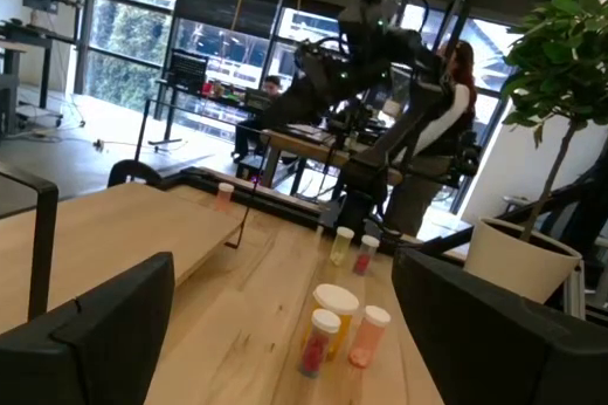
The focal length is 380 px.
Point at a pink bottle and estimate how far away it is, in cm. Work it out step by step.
Location: (375, 321)
Edge pixels: (354, 364), (380, 308)
Size in the image = sqrt((380 - 354)^2 + (364 - 308)^2) = 62 px
Physical size: about 6.5 cm
Distance from the camera = focal length * physical size / size in the image = 380 * 6.5 / 62 = 39.8 cm
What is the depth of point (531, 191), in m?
3.13
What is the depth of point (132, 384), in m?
0.08
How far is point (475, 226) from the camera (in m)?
0.59
